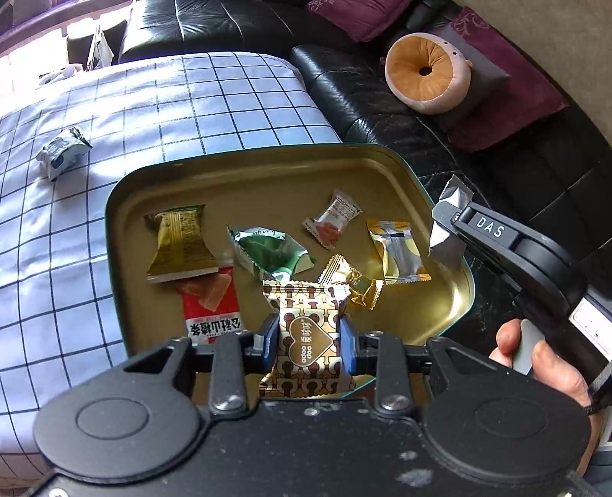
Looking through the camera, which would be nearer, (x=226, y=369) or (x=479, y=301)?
(x=226, y=369)

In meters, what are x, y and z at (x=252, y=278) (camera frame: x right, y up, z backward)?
(-0.046, -0.020, -0.209)

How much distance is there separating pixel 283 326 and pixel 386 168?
0.249 meters

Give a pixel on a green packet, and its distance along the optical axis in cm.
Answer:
(268, 254), 19.7 cm

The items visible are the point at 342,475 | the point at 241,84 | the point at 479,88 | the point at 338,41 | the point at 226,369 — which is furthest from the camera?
the point at 338,41

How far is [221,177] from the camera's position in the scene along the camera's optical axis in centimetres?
23.2

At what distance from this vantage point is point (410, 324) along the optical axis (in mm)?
240

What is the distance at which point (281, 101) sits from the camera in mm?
313

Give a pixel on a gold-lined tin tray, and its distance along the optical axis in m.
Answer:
[440, 302], 0.263 m

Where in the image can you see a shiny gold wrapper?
(354, 281)

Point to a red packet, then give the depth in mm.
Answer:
(210, 306), 183 mm

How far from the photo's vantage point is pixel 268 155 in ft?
0.789

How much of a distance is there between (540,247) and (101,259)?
26.7 cm

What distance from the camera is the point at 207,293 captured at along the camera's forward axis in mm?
185

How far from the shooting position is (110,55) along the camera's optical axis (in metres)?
0.563

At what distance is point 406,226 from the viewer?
0.281 metres

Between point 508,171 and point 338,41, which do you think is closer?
point 508,171

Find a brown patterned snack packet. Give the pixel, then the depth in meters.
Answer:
[308, 325], 0.126 meters

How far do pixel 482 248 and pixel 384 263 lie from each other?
11.9cm

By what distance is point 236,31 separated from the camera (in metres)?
0.858

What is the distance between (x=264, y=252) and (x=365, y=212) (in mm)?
128

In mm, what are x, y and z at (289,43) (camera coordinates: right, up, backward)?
(-106, 877, -973)
